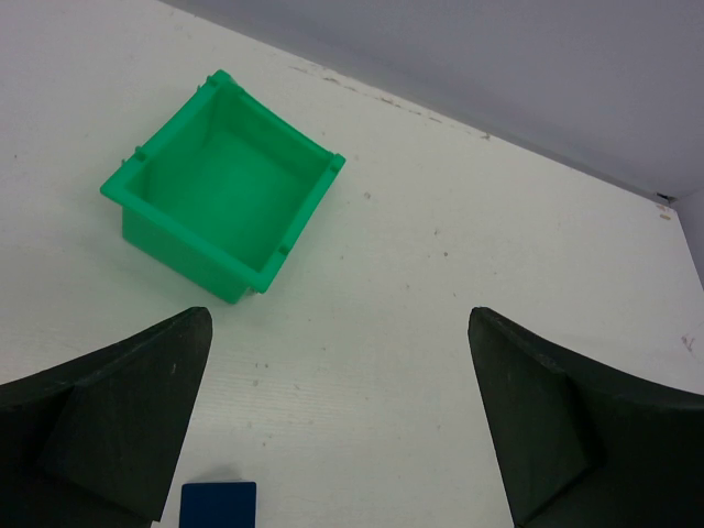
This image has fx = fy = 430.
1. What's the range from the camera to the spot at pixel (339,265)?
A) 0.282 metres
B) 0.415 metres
B
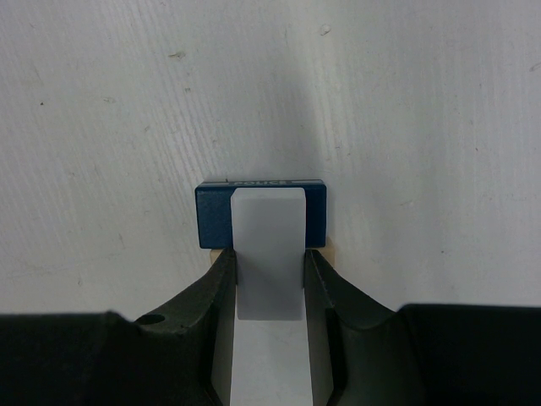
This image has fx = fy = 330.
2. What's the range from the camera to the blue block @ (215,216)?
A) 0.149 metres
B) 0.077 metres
A
